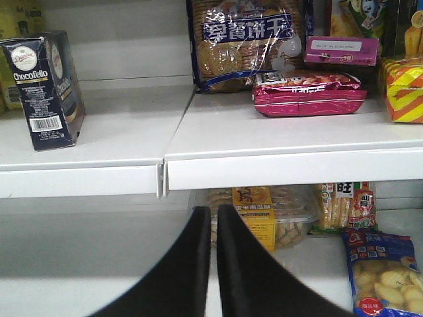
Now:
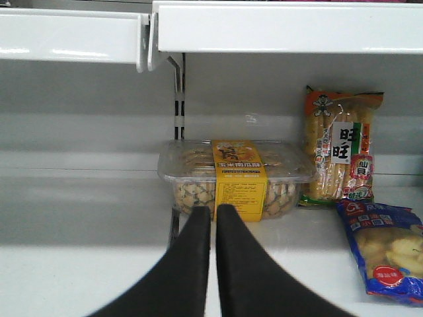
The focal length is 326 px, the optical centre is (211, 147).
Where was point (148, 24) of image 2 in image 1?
[162, 165]
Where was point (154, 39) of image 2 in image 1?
[166, 179]
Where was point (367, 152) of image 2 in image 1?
[368, 187]
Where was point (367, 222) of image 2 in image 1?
[363, 254]
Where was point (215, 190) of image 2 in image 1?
hidden
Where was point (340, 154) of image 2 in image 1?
[344, 189]
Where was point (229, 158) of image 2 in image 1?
[244, 200]
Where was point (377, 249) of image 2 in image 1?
[368, 280]
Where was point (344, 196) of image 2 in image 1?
[349, 225]
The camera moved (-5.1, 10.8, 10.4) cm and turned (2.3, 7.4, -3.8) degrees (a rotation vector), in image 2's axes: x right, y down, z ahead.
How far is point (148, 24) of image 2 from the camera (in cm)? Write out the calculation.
In image 1: (162, 165)
Lens distortion: small
Without the rotation = (162, 165) rotated by (-2.3, -7.4, 3.8) degrees = (116, 174)
Shift in y = 174 - 24 = 150 px
Pixels from centre = 174 - 147 = 27 px
Depth = (focal length * move down - pixels from centre * move ahead) / shift = (326 * 10.8 - 27 * 10.4) / 150 = (3520.8 - 280.8) / 150 = 3240 / 150 = 21.6 cm
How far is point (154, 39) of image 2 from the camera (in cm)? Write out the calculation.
In image 1: (166, 179)
Lens distortion: small
Without the rotation = (166, 179) rotated by (-2.3, -7.4, 3.8) degrees = (119, 189)
Shift in y = 189 - 39 = 150 px
Pixels from centre = 189 - 147 = 42 px
Depth = (focal length * move down - pixels from centre * move ahead) / shift = (326 * 10.8 - 42 * 10.4) / 150 = (3520.8 - 436.8) / 150 = 3084 / 150 = 20.6 cm
